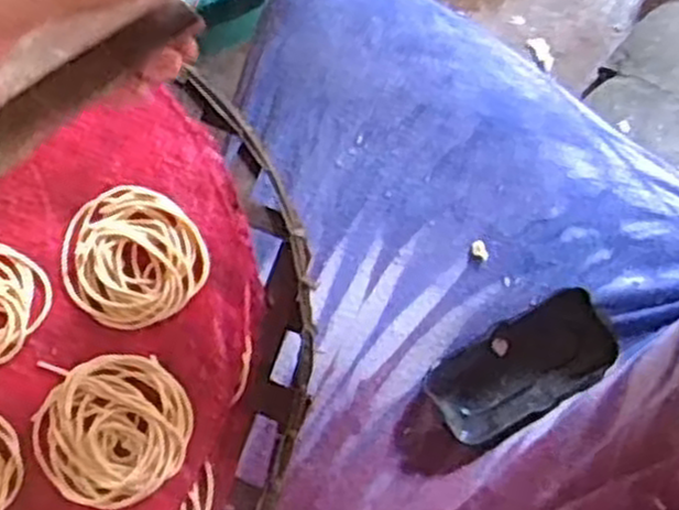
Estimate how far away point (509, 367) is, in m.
0.496
